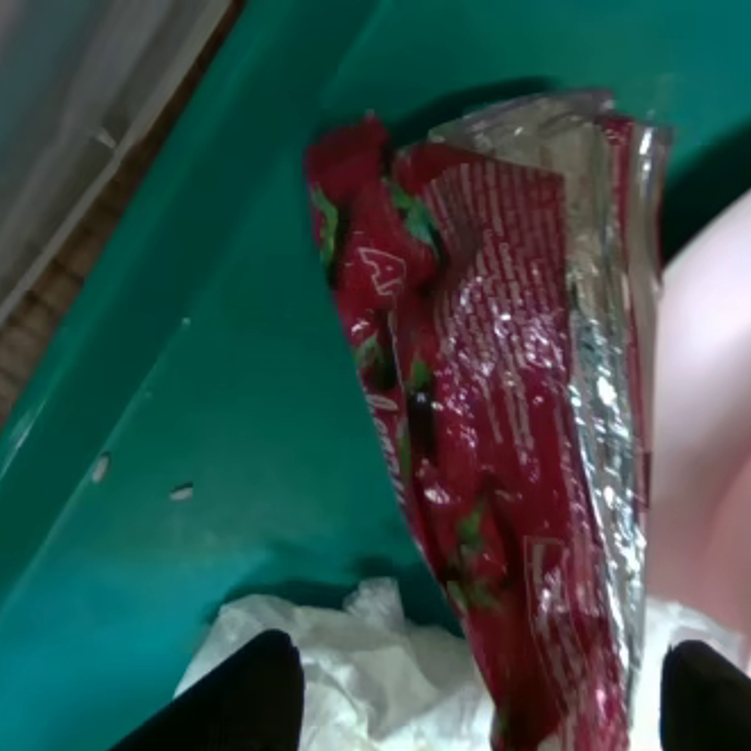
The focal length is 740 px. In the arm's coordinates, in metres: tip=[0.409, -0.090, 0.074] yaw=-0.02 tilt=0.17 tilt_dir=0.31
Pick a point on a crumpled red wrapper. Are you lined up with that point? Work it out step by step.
Crumpled red wrapper: pixel (507, 432)
Where the gripper would land: (452, 541)
Gap right in the picture ≈ 0.010 m
Gap up in the picture ≈ 0.018 m
Picture right, in the arm's axes = (cos(yaw), sin(yaw)) = (cos(-0.02), sin(-0.02)) = (1.000, -0.020)
Picture up, in the arm's axes = (-sin(yaw), cos(yaw)) = (0.020, 1.000)
Move = gap right × picture right + gap up × picture up = 0.010 × (1.000, -0.020) + 0.018 × (0.020, 1.000) = (0.010, 0.018) m
Goal = tip + move = (0.409, -0.090) + (0.010, 0.018) = (0.419, -0.072) m
Length of the move = √(0.010² + 0.018²) = 0.021 m
Lined up (within 0.02 m)? 0.021 ≥ 0.02, so no
